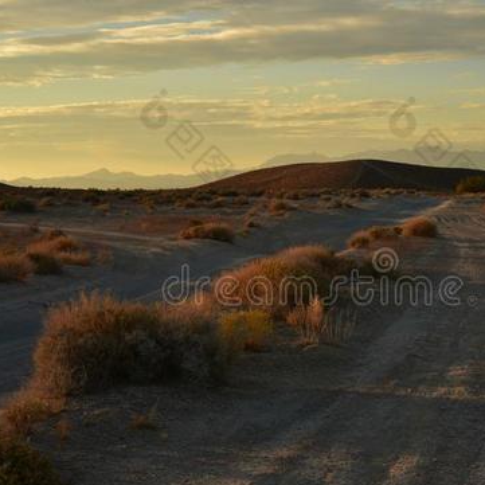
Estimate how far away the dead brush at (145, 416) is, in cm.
858.6
